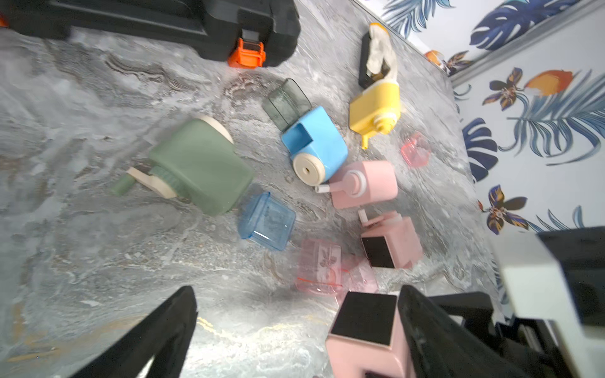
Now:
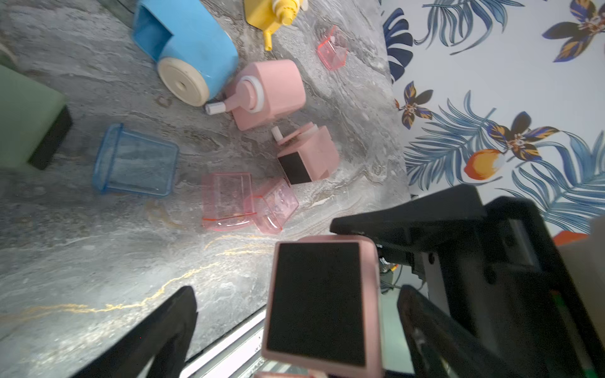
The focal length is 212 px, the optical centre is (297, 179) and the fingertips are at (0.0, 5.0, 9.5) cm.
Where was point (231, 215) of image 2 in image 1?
[317, 281]
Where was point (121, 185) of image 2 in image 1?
[259, 235]
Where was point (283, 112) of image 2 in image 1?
[379, 200]
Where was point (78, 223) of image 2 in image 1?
[224, 256]
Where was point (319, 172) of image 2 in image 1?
[402, 261]
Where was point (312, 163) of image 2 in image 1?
[397, 251]
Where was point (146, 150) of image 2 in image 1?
[277, 213]
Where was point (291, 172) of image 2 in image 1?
[372, 254]
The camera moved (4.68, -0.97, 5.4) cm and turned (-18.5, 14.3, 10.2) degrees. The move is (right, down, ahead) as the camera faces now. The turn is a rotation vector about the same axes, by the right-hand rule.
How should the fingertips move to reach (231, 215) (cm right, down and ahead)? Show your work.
Same point in image 1: (317, 281)
Lens distortion: small
Corrected for the turn = (317, 281) rotated by (18.5, -14.3, -10.2) degrees = (275, 206)
Parallax in x = 275 - 231 = 44 px
Pixels from centre = 275 - 297 = -22 px
Depth = (focal length * move right - pixels from centre * move ahead) / parallax = (212 * 4.68 - (-22) * 5.4) / 44 = (992.16 - (-118.8)) / 44 = 1110.96 / 44 = 25.2 cm
Right of the camera: about -7.9 cm
Down from the camera: about 4.0 cm
From the fingertips = (right, down, depth) - fingertips = (-7.9, 4.0, 25.2) - (0.0, 5.0, 9.5) = (-7.9, -1.0, 15.7) cm
Between the fingers? no
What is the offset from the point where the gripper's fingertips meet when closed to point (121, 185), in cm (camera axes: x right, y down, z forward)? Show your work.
Same point in image 1: (259, 235)
Lens distortion: small
Corrected for the turn = (259, 235) rotated by (18.5, -14.3, -10.2) degrees = (208, 178)
Parallax in x = 208 - 121 = 87 px
Pixels from centre = 208 - 297 = -89 px
Depth = (focal length * move right - pixels from centre * move ahead) / parallax = (212 * 4.68 - (-89) * 5.4) / 87 = (992.16 - (-480.6)) / 87 = 1472.76 / 87 = 16.9 cm
Right of the camera = (x - centre x) * depth / focal length = (121 - 297) * 16.9 / 212 = -14.0 cm
Down from the camera = (y - centre y) * depth / focal length = (185 - 179) * 16.9 / 212 = 0.5 cm
From the fingertips = (right, down, depth) - fingertips = (-14.0, 0.5, 16.9) - (0.0, 5.0, 9.5) = (-14.0, -4.5, 7.4) cm
Between the fingers? no
